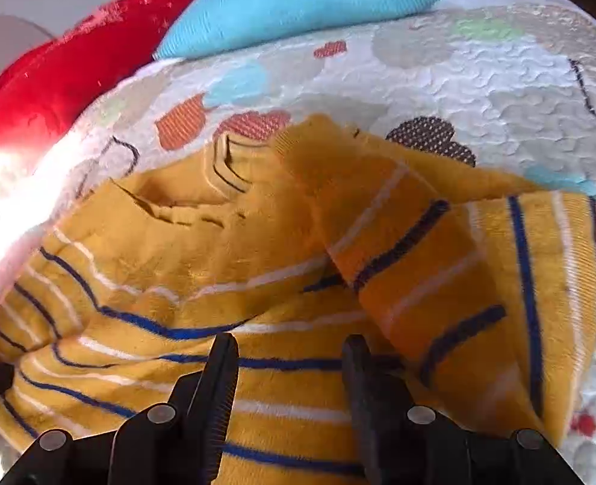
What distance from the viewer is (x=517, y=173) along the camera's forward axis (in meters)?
0.22

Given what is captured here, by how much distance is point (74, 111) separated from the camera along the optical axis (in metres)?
0.60

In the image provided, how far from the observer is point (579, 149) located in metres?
0.21

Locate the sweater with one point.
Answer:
[270,266]

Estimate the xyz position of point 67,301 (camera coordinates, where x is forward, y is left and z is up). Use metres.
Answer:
(0.236, 0.171, -0.043)

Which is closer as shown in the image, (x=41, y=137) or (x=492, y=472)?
(x=492, y=472)

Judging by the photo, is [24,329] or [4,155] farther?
[4,155]

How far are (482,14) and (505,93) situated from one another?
21.1 centimetres

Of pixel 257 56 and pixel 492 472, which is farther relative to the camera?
pixel 257 56

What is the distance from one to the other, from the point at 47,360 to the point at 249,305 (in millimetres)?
162

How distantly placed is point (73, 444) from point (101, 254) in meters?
0.21

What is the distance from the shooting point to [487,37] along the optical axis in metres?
0.33

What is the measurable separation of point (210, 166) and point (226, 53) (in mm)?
300

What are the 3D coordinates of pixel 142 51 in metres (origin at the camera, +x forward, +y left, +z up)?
(0.706, 0.346, 0.432)

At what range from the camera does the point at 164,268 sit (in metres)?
0.22

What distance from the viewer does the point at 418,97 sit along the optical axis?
0.996 ft

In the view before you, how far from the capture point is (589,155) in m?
0.20

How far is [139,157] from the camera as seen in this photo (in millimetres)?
421
